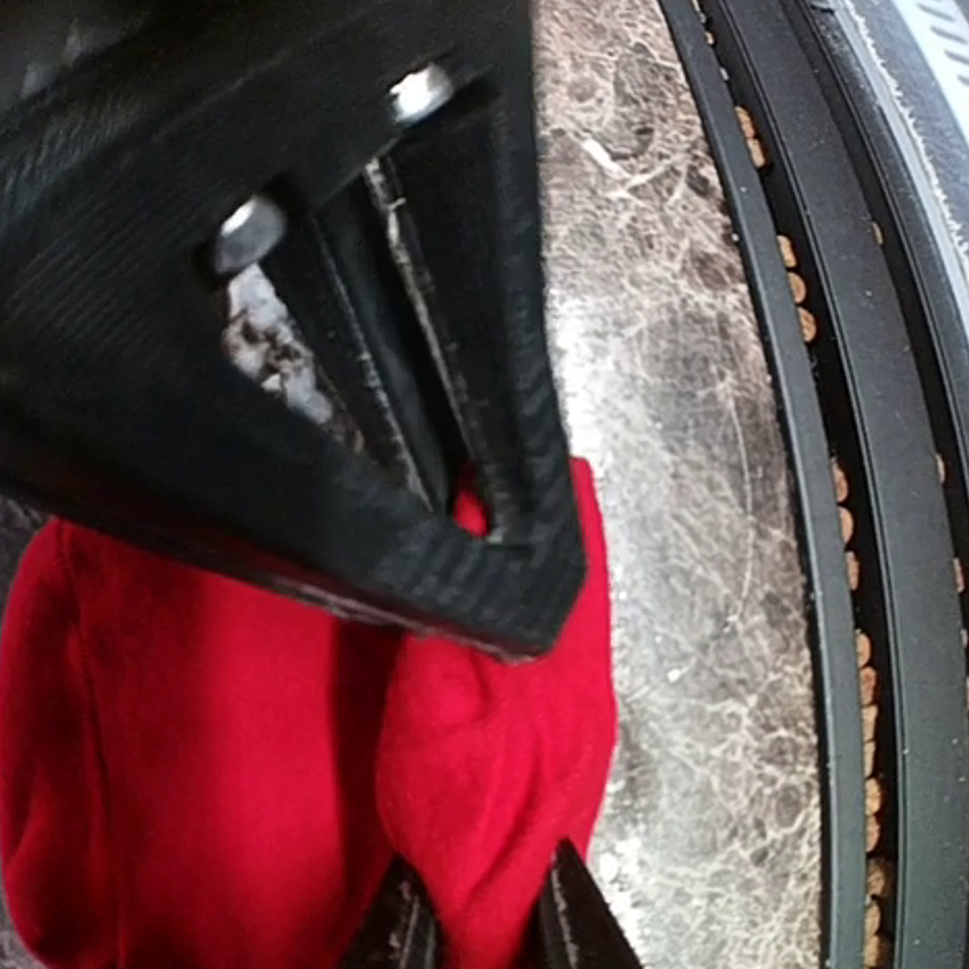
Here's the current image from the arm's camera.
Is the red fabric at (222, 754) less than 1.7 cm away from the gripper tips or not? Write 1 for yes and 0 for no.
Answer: 0
